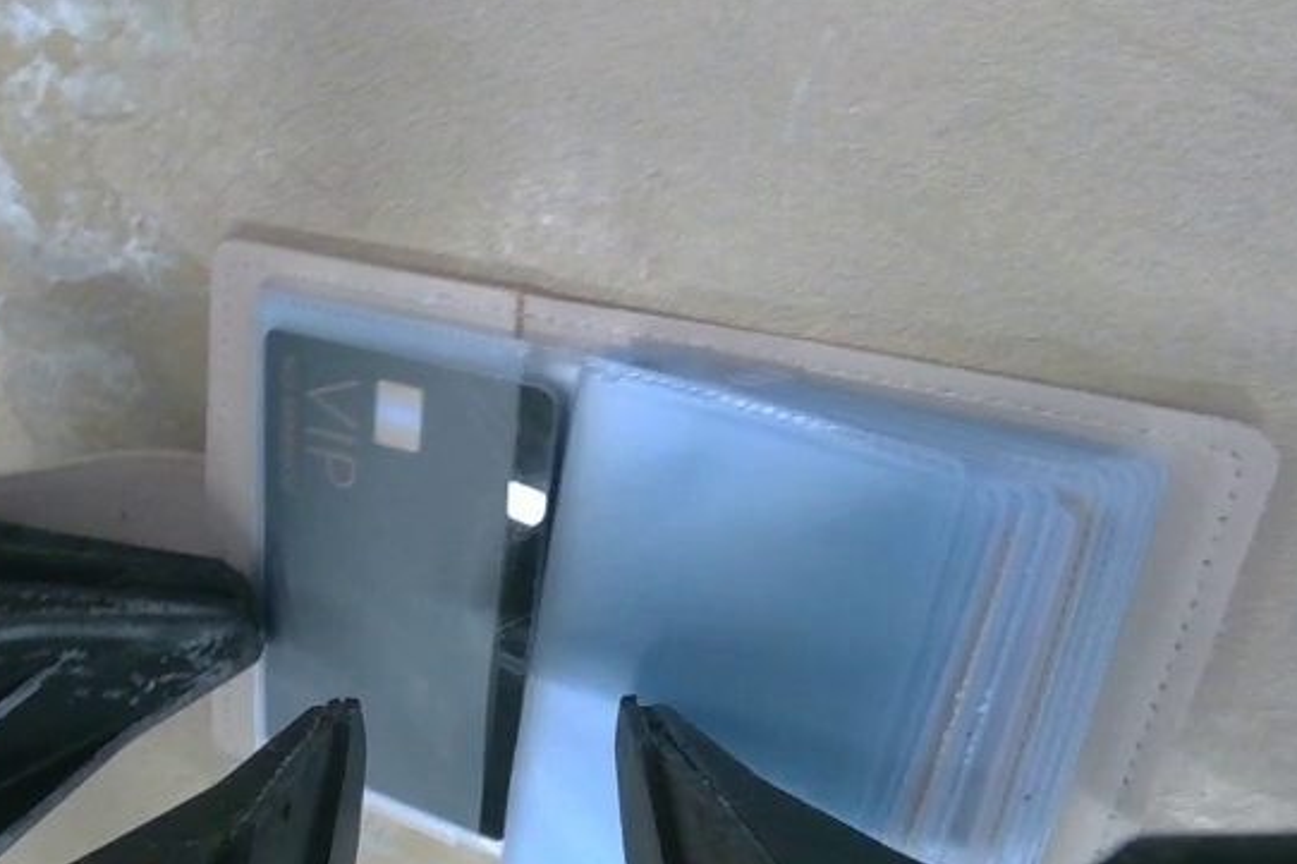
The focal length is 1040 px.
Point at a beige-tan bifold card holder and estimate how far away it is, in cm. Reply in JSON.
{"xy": [573, 506], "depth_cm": 15.8}
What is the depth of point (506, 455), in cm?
16.4
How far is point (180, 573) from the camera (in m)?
0.184
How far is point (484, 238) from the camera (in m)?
0.164
